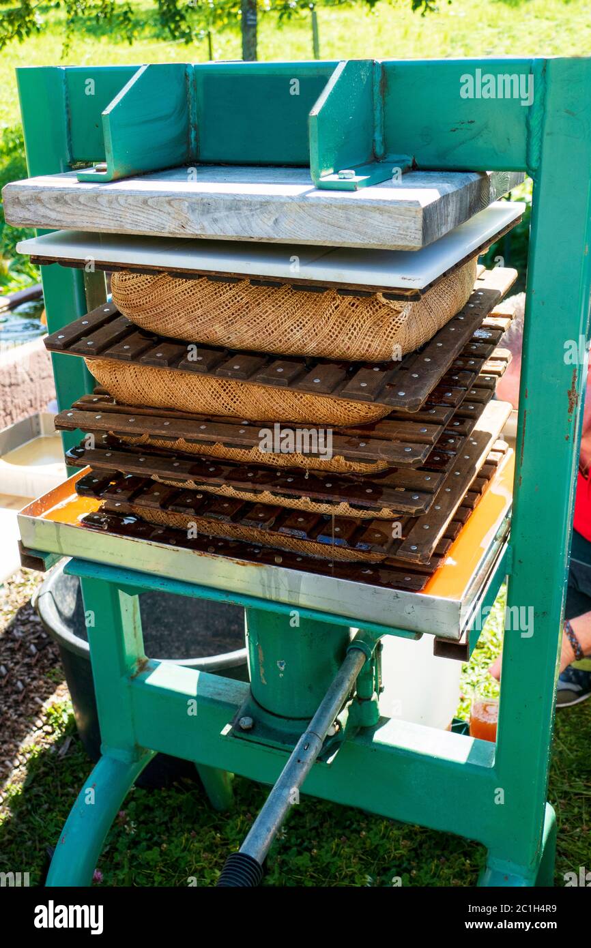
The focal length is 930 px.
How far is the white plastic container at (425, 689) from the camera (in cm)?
300.0
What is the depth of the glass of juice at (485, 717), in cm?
306.4
